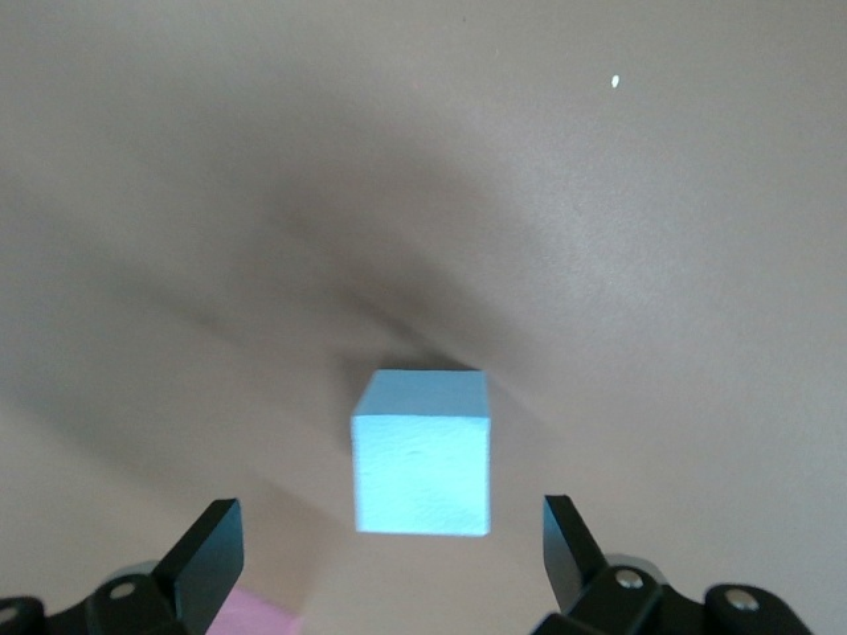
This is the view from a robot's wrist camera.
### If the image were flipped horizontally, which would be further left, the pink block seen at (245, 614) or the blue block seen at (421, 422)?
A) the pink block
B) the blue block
B) the blue block

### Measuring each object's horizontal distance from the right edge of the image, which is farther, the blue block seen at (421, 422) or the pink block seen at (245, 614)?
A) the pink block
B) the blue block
A) the pink block

